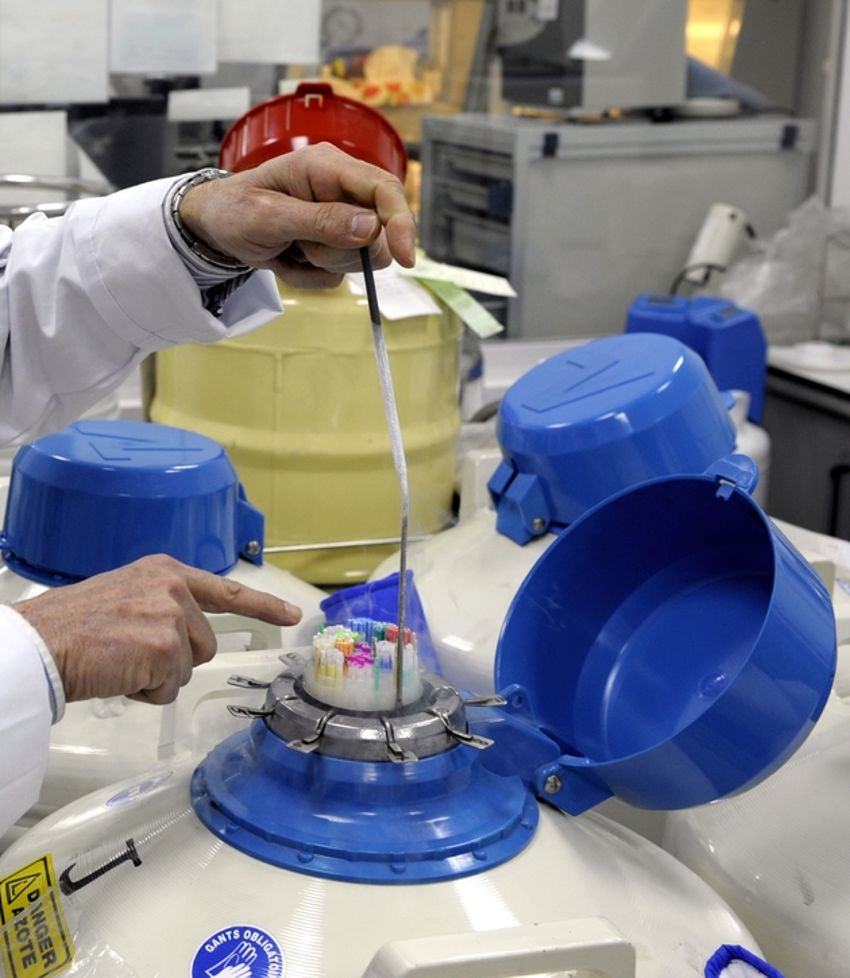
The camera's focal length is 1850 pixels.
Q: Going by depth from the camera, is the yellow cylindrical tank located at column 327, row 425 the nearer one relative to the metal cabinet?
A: Yes.
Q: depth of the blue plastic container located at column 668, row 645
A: 1.61 m.
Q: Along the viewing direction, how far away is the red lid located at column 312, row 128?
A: 2.20 m.
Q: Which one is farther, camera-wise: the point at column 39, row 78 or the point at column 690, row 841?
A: The point at column 39, row 78.
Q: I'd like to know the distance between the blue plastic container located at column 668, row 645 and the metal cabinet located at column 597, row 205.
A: 1.87 m.
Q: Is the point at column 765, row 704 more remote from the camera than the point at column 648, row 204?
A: No.
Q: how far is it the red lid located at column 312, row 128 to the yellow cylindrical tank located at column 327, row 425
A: 0.35 m.
